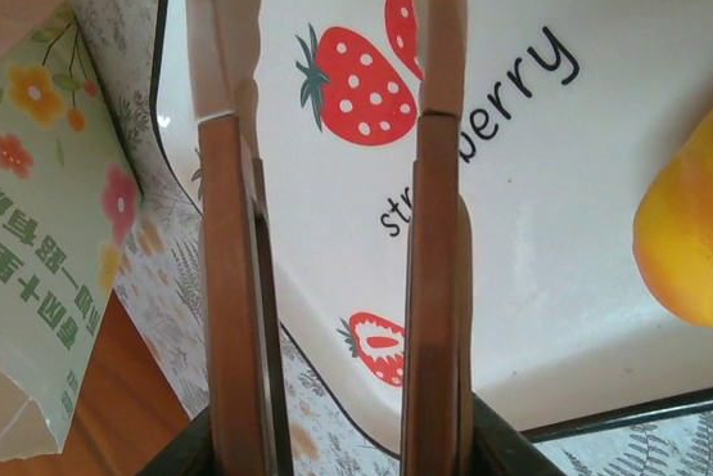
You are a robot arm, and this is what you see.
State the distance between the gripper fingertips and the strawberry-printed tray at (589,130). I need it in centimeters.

It's 10.6 centimeters.

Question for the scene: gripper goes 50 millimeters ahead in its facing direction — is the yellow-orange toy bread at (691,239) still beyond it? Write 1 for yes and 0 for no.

0

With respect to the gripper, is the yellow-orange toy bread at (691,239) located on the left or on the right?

Right, that's it.

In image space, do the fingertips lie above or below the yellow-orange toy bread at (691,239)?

The fingertips appear below the yellow-orange toy bread at (691,239) in the picture.

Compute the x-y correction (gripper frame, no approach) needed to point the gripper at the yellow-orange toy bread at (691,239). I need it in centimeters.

The sideways and vertical offset from the gripper's axis to the yellow-orange toy bread at (691,239) is 7.4 centimeters to the right and 2.6 centimeters up.

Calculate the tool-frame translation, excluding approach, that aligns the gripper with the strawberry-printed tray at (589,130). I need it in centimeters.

The gripper should go 7.0 centimeters to the right and 3.8 centimeters up.

